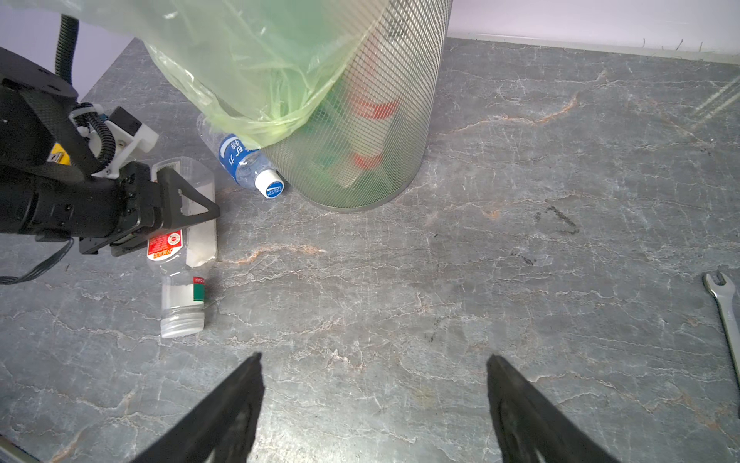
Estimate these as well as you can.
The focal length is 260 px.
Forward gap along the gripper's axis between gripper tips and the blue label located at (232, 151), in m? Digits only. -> 0.277
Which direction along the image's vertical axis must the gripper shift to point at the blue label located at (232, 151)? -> up
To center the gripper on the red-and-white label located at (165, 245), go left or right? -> left
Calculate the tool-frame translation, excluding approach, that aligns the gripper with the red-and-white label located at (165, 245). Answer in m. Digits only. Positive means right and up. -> [-0.236, -0.060]
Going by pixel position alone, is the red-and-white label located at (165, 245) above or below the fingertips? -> above
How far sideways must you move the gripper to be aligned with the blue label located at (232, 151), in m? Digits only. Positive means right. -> -0.188
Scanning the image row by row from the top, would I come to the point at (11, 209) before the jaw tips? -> yes
